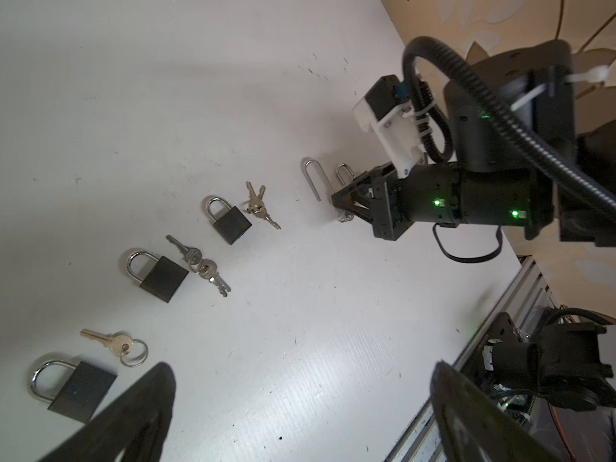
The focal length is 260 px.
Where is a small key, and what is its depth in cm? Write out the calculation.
Position in the image: (193, 254)
Opposite edges: (175, 238), (199, 262)
Apparent size = √((199 - 175)² + (262 - 238)²) = 34 px
Actual size ≈ 3.3 cm
Depth = focal length × actual size / apparent size = 260 × 3.3 / 34 = 25.2 cm
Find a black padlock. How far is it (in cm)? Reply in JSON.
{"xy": [77, 400], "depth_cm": 18.9}
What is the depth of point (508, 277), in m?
0.525
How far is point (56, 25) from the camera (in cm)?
26.7
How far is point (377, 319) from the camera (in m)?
0.346
